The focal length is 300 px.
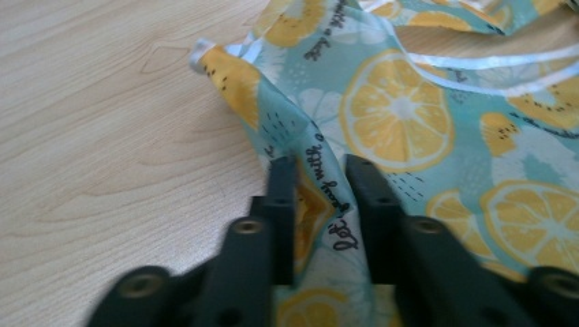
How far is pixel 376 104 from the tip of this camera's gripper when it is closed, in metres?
0.075

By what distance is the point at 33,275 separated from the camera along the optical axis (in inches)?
5.29

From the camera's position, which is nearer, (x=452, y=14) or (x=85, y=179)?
(x=85, y=179)

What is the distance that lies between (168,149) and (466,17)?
204mm

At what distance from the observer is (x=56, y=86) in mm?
167

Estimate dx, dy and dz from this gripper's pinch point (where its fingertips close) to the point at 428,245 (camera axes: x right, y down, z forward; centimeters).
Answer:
(2.0, 1.6, -4.8)

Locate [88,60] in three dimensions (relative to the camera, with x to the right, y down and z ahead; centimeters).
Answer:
(-11.9, -6.1, 17.4)

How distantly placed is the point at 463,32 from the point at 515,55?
3.6cm

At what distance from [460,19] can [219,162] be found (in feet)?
0.587

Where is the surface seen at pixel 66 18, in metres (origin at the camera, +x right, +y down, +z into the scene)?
(-0.139, -0.091, 0.183)

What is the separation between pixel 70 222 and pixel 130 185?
0.032 metres

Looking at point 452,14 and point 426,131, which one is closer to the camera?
point 426,131

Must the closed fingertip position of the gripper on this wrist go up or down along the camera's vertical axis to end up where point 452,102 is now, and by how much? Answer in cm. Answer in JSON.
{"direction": "up", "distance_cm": 3.7}

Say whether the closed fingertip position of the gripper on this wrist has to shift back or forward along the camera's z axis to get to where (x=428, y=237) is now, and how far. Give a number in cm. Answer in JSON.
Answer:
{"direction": "back", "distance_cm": 4.6}

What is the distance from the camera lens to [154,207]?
14.7cm

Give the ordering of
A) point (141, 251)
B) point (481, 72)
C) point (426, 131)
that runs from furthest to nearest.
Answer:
point (481, 72) → point (426, 131) → point (141, 251)

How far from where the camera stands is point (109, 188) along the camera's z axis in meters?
0.149

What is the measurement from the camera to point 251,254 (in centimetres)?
6.2

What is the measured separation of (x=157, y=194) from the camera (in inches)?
5.88

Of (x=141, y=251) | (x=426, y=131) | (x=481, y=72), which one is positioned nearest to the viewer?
(x=141, y=251)

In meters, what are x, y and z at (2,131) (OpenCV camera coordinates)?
(-0.153, -0.017, 0.157)

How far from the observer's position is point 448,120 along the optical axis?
6.50 inches

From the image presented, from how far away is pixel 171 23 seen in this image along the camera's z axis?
185 mm

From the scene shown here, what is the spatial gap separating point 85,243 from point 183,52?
11.7 cm

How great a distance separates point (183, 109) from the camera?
0.166m

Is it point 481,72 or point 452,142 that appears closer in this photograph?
point 452,142

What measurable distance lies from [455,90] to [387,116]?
0.162 feet
